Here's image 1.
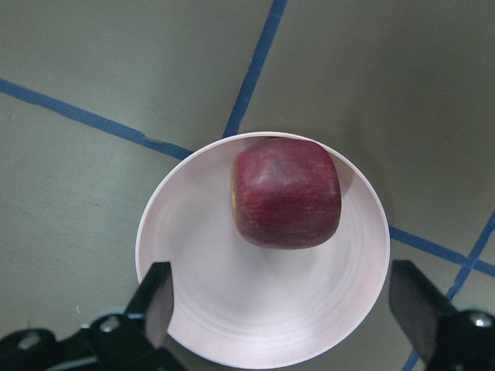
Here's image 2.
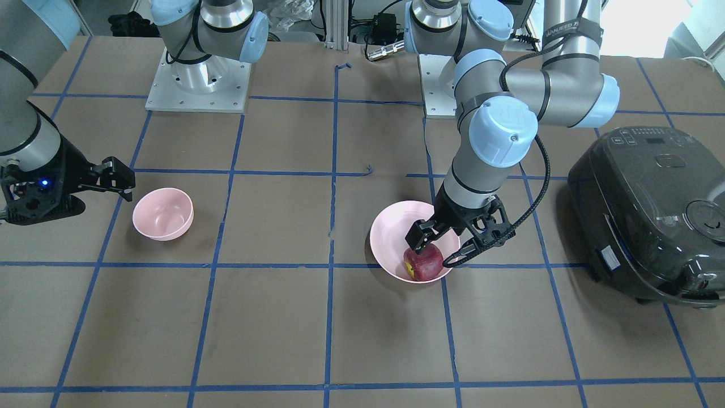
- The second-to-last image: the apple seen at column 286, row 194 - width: 0.069m.
